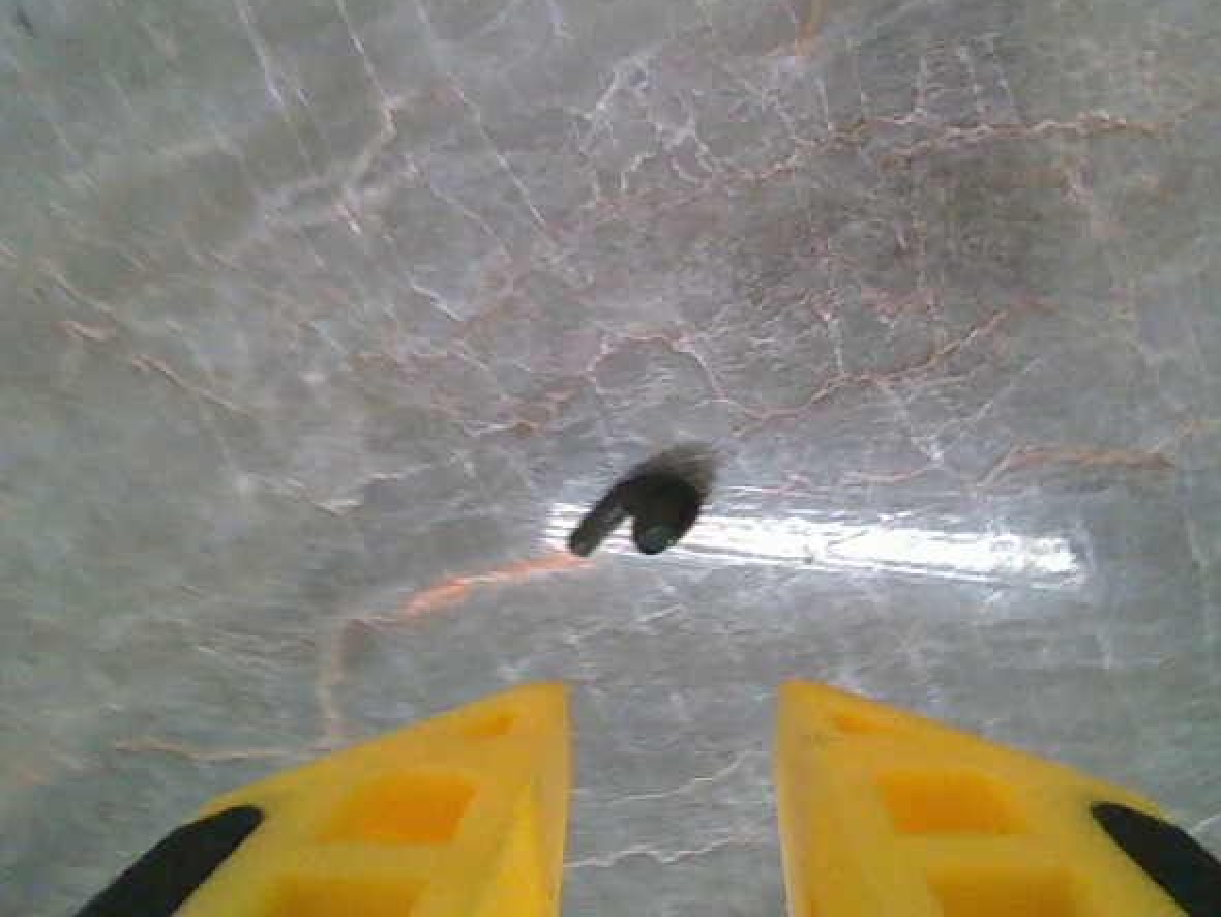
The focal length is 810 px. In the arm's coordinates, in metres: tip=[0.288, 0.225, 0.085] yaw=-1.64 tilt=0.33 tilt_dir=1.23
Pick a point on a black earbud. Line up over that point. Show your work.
Black earbud: at (646, 504)
Where the gripper would land: (784, 474)
Offset right in the image ≈ -0.025 m
Offset up in the image ≈ -0.006 m
Image right, in the arm's axes = (cos(yaw), sin(yaw)) = (cos(-1.64), sin(-1.64)) = (-0.069, -0.998)
Image up, in the arm's axes = (-sin(yaw), cos(yaw)) = (0.998, -0.069)
Move = offset right × image right + offset up × image up = -0.025 × (-0.069, -0.998) + (-0.006) × (0.998, -0.069) = (-0.004, 0.025) m
Goal = tip + move = (0.288, 0.225) + (-0.004, 0.025) = (0.284, 0.250) m
Length of the move = √((-0.004)² + 0.025²) = 0.025 m
Lined up to begin with (within 0.02 m)? 0.025 ≥ 0.02, so no
